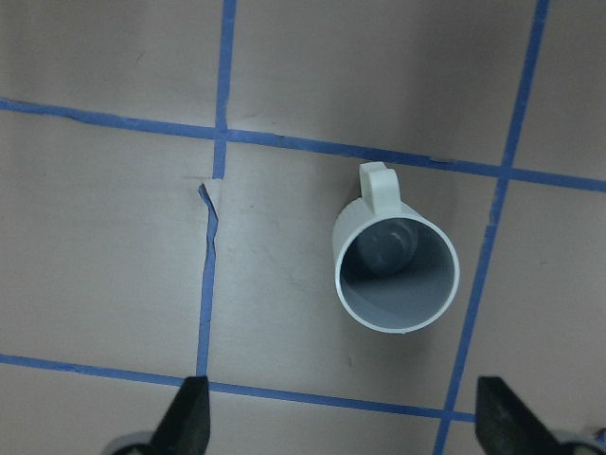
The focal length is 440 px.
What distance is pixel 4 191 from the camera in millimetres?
373

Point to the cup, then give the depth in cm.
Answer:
[396, 275], 38.1 cm

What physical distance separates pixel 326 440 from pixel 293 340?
0.11 m

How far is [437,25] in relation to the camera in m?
0.34

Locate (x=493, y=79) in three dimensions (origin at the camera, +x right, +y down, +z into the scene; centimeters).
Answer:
(15.0, -12.0, 35.0)

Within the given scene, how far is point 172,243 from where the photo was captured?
38.5 cm

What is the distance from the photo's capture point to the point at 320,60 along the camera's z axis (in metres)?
0.35

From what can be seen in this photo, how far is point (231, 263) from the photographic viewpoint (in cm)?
38.9

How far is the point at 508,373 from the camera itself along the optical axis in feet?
1.36

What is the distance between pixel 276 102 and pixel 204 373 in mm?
257

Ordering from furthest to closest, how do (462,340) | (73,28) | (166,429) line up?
(462,340) > (73,28) > (166,429)

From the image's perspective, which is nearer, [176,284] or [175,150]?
[175,150]

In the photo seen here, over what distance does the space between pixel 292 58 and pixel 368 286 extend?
19.4cm

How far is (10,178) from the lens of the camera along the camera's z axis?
1.217 ft

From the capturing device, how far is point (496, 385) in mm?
136

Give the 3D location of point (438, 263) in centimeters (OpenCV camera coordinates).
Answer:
(9.9, 2.5, 32.6)

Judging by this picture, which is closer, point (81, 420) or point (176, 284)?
point (176, 284)

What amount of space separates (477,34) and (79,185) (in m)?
0.35
